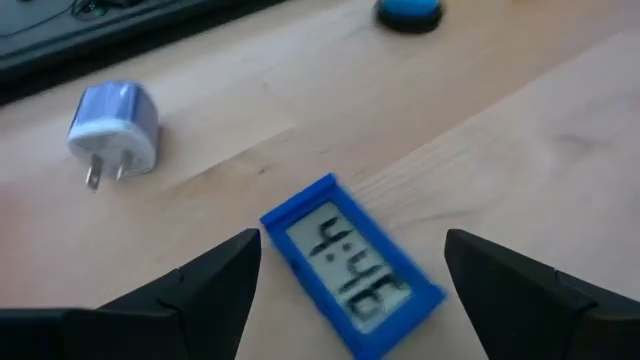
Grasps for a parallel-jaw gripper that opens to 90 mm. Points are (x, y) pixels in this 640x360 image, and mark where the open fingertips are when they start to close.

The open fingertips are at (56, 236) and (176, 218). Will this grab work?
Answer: No

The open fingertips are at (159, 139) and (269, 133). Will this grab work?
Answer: No

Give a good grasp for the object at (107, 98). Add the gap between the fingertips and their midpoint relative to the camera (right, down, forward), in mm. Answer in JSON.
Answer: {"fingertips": [[58, 147], [203, 124]], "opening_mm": 71, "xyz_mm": [-94, -23, 158]}

